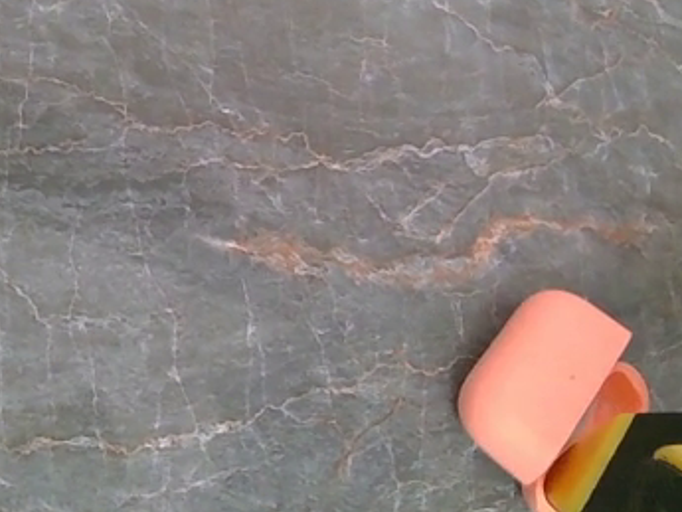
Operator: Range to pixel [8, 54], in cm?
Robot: Pixel [8, 54] lies at roughly 18.7 centimetres from the camera.
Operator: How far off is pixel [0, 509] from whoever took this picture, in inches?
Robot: The estimated depth of pixel [0, 509] from the camera is 6.9 inches.
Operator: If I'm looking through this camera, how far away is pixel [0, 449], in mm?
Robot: Pixel [0, 449] lies at roughly 176 millimetres from the camera.
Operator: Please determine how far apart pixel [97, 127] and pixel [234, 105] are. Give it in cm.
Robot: A straight line from pixel [97, 127] to pixel [234, 105] would be 4.1 centimetres long.
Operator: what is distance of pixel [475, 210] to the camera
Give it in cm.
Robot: The depth of pixel [475, 210] is 26.2 centimetres.
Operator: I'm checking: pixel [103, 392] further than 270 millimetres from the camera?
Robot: No
